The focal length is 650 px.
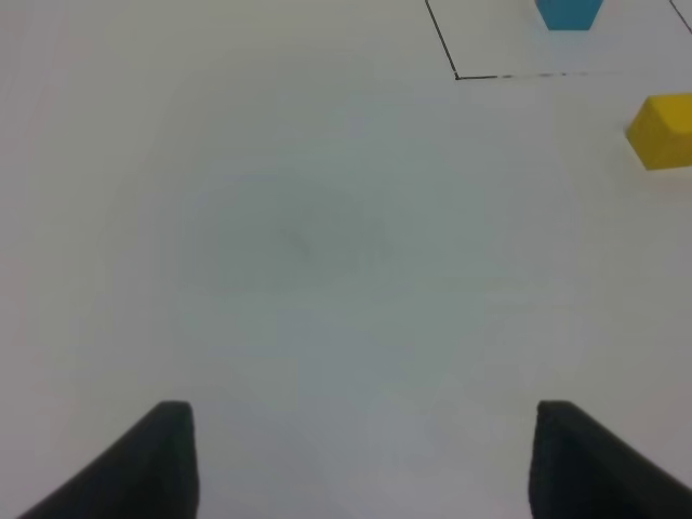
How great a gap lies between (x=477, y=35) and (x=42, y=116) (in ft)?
1.150

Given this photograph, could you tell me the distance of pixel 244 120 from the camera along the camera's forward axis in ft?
1.555

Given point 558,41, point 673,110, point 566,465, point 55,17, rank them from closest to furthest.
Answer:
point 566,465, point 673,110, point 55,17, point 558,41

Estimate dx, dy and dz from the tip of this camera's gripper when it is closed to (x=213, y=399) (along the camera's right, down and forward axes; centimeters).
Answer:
(-7.7, 4.2, 22.6)

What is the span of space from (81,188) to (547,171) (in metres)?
0.320

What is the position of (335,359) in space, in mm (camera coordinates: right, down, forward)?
(-9, 54, 371)

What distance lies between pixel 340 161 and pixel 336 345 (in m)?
0.146

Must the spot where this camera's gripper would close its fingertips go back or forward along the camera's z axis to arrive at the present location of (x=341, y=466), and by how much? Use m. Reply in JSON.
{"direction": "forward", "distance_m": 0.213}

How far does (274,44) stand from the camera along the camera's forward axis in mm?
527

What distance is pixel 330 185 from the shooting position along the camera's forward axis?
447 mm

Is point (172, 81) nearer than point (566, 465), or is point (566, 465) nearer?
point (566, 465)

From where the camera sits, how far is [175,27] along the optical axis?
525 mm

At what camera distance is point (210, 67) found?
1.648 feet

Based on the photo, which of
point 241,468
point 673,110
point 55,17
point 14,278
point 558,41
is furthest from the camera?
point 558,41

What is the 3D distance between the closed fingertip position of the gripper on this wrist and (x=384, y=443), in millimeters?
232

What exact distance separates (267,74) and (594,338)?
0.304 m

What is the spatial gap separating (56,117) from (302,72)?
18.0cm

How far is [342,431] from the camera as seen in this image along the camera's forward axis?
1.140 ft

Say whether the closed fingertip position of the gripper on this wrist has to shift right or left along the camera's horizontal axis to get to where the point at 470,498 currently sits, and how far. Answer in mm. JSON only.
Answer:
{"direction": "right", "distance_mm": 57}

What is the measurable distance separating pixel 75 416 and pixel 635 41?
0.535 metres

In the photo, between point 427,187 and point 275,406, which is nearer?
point 275,406

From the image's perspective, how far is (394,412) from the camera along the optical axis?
0.357 meters

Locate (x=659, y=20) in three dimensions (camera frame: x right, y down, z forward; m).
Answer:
(0.281, -0.223, 0.606)

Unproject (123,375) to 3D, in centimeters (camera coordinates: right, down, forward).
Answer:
(-12.2, 6.0, 35.2)

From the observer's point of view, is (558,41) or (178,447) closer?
(178,447)

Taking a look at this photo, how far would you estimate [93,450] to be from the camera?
0.328m

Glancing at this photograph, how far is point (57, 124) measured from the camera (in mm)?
451
